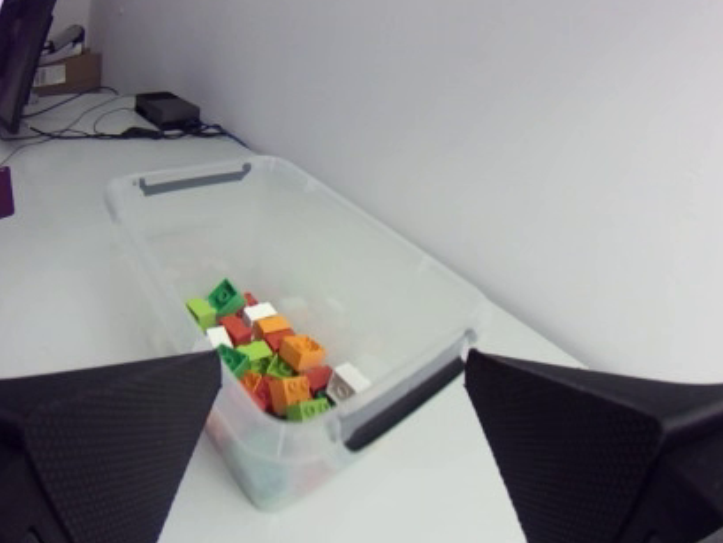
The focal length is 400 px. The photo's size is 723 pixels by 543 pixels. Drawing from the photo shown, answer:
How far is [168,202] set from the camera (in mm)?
342

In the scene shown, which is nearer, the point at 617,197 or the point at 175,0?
the point at 617,197

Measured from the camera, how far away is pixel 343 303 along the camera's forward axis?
14.62 inches

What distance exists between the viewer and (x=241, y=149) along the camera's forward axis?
0.910 metres

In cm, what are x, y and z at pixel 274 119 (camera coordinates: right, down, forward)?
(-19.3, -34.1, 84.4)

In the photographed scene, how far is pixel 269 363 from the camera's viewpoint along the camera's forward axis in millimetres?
374

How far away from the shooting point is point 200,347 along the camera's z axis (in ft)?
0.598

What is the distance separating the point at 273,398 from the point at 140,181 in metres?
0.226

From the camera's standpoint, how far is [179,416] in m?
0.077

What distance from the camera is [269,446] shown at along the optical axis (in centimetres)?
16.2

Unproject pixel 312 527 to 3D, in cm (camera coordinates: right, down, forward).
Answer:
(-3.8, 20.5, 27.2)

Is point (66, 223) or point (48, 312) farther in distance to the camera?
point (66, 223)

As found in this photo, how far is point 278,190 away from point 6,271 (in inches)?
15.71

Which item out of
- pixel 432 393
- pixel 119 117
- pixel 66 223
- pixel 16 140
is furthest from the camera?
pixel 119 117

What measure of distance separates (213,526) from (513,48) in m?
0.648

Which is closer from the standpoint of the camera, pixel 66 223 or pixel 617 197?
pixel 617 197

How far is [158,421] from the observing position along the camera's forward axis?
0.225 feet

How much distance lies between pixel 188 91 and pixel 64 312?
0.941m

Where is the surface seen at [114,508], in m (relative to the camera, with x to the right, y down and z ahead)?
(-0.042, 0.042, 0.051)

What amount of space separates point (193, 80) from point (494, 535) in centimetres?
126.1

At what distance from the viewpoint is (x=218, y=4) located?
0.862m

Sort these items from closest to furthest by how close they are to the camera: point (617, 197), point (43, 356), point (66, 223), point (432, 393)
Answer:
point (432, 393) → point (43, 356) → point (617, 197) → point (66, 223)

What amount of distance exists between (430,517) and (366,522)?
2.27 inches
